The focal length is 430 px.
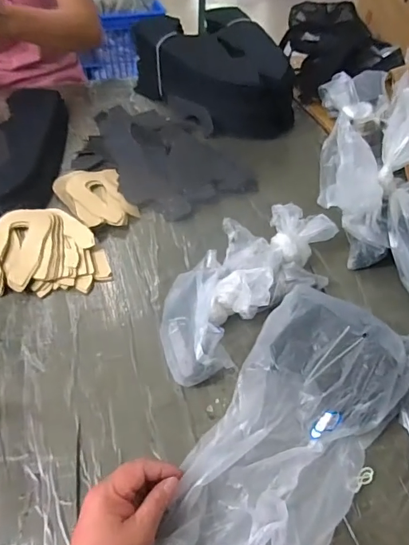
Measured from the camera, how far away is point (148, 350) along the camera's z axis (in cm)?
55.2

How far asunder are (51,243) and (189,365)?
11.58 inches

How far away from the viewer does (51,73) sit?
42.66 inches

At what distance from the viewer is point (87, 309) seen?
600mm

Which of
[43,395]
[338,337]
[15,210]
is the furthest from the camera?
[15,210]

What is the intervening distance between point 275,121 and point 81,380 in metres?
0.568

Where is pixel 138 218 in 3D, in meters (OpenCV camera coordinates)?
(-0.102, -0.086, 0.719)

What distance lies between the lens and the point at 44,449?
0.473 metres

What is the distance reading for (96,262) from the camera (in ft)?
2.124

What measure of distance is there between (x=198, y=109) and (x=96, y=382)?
57.2cm

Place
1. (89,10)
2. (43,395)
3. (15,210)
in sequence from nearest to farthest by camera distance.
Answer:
(43,395), (15,210), (89,10)

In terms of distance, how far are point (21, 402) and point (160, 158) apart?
0.440m

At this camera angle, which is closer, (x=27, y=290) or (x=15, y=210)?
(x=27, y=290)

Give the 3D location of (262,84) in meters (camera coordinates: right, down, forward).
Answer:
(0.105, -0.327, 0.773)

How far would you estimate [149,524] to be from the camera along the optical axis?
1.206ft

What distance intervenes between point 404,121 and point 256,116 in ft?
1.133

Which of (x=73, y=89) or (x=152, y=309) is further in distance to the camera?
(x=73, y=89)

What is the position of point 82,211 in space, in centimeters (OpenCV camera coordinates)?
(-18.9, -9.4, 71.5)

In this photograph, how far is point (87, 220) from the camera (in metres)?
0.699

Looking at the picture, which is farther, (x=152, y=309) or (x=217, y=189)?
(x=217, y=189)

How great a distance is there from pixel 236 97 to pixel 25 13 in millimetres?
387

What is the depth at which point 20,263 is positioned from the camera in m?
0.633

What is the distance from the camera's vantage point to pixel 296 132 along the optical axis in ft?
2.951
